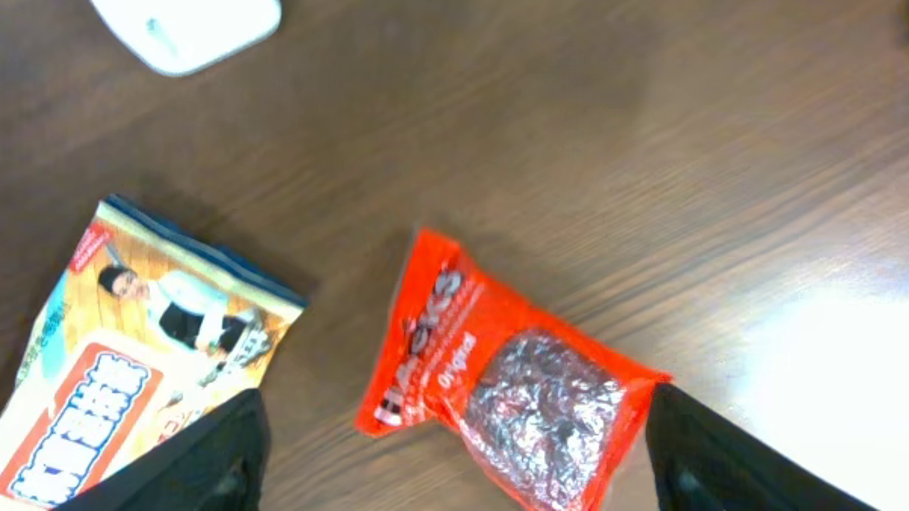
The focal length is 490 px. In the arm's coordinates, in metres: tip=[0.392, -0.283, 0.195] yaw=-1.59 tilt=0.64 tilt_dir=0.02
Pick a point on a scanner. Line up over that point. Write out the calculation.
Scanner: pixel (180, 12)
Spot straight below the gripper: (470, 357)
Offset right in the image ≈ -0.167 m
Offset up in the image ≈ 0.195 m
Image right, in the arm's axes = (cos(yaw), sin(yaw)) = (cos(-1.59), sin(-1.59)) = (-0.019, -1.000)
Image up, in the arm's axes = (-sin(yaw), cos(yaw)) = (1.000, -0.019)
Move = offset right * image right + offset up * image up = -0.167 * (-0.019, -1.000) + 0.195 * (1.000, -0.019) = (0.198, 0.163) m
Target = tip + move = (0.392, -0.283) + (0.198, 0.163) = (0.590, -0.120) m
Length of the move = sqrt(0.198^2 + 0.163^2) = 0.256 m
Already lined up (within 0.02 m)? 0.256 >= 0.02, so no
